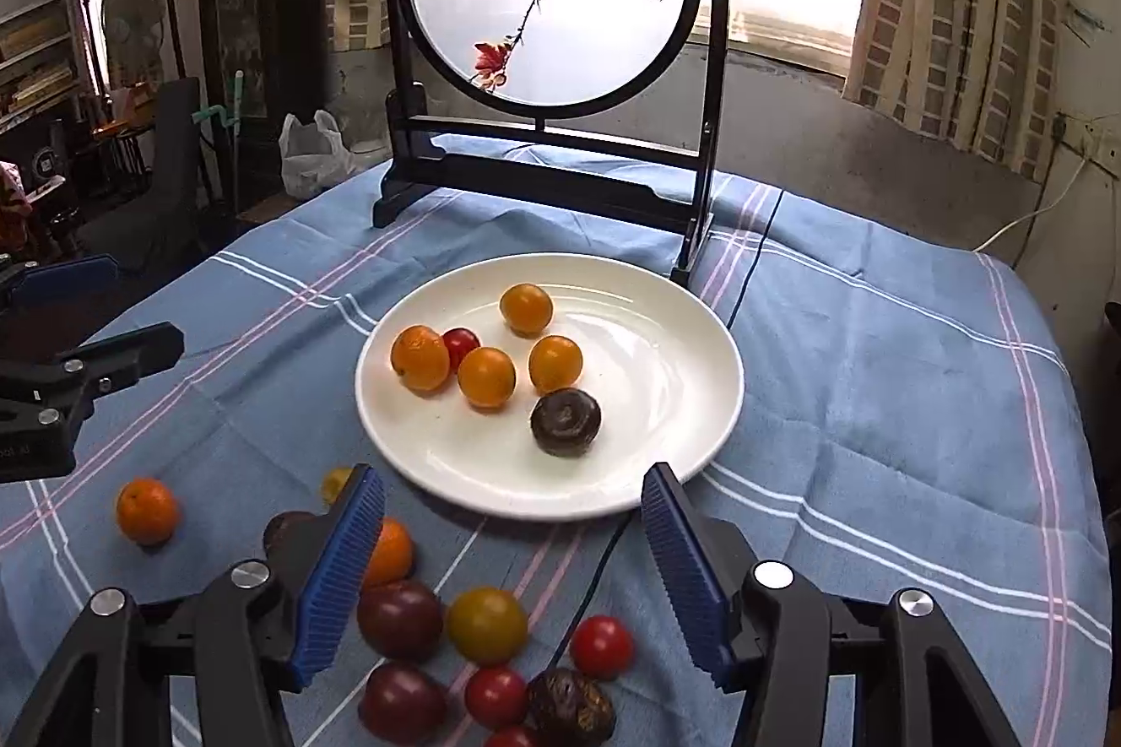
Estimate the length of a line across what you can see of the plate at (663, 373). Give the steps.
Real size ~ 24.8 cm
Opposite edges: (355, 387), (744, 387)
Apparent size = 744 - 355 = 389 px
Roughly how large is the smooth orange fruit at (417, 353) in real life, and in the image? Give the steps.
Real size ~ 4.4 cm
Opposite edges: (402, 332), (441, 385)
Apparent size = sqrt((441 - 402)**2 + (385 - 332)**2) = 66 px
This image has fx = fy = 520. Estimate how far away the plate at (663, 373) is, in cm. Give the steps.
Distance from the camera = focal length * real size / apparent size = 520 * 24.8 / 389 = 33.2 cm
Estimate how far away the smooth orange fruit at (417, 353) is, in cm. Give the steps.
Distance from the camera = focal length * real size / apparent size = 520 * 4.4 / 66 = 34.7 cm
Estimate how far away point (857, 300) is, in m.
0.43
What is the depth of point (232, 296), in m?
0.46
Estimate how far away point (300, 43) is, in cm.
133.2
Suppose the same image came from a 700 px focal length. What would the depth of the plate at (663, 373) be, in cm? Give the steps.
Distance from the camera = focal length * real size / apparent size = 700 * 24.8 / 389 = 44.6 cm
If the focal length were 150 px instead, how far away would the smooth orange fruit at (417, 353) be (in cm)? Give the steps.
Distance from the camera = focal length * real size / apparent size = 150 * 4.4 / 66 = 10.0 cm
